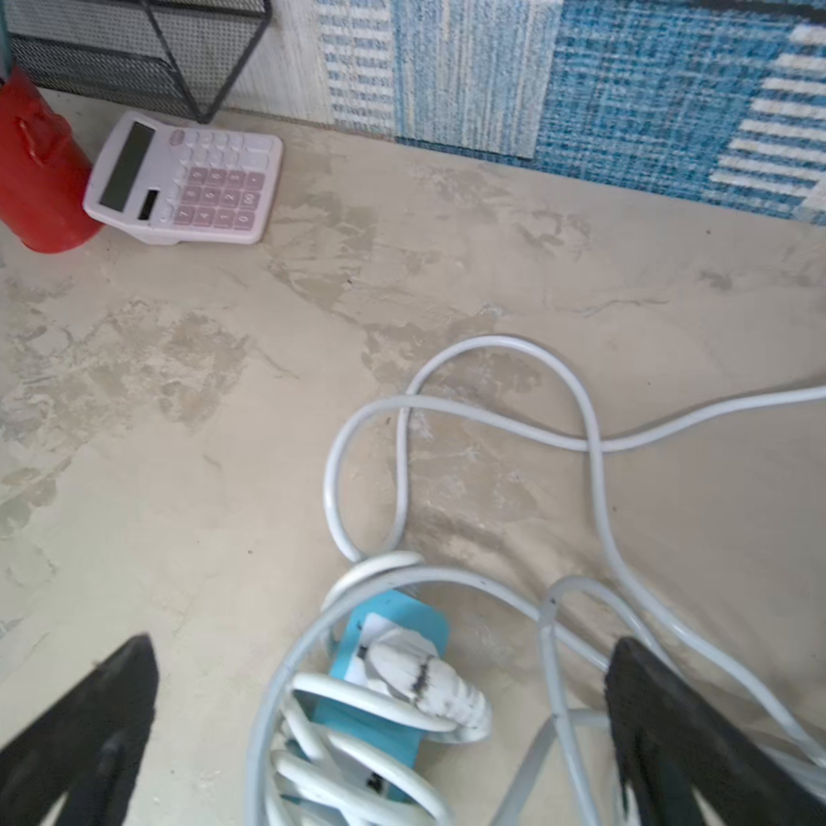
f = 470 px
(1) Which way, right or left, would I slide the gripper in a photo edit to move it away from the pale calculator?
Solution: Right
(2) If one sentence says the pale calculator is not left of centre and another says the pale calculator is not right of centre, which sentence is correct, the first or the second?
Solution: The second
